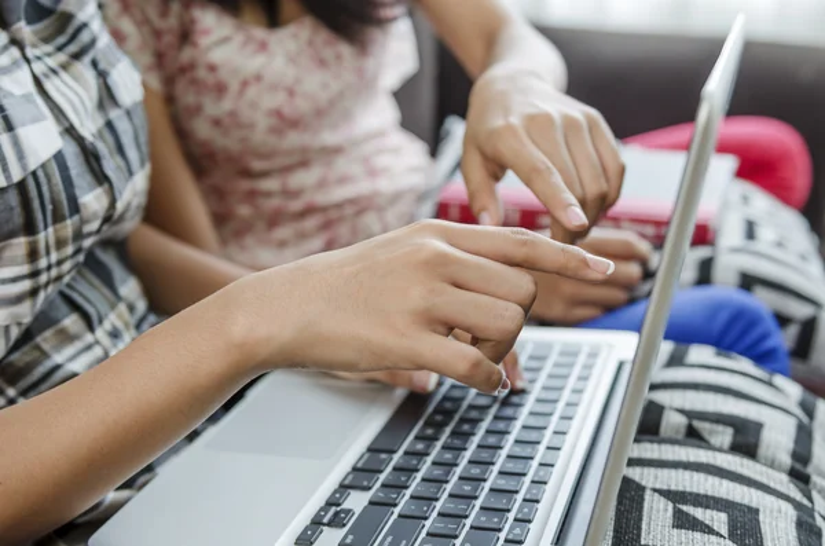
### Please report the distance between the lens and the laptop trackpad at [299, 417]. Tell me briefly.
I'd say 750 mm.

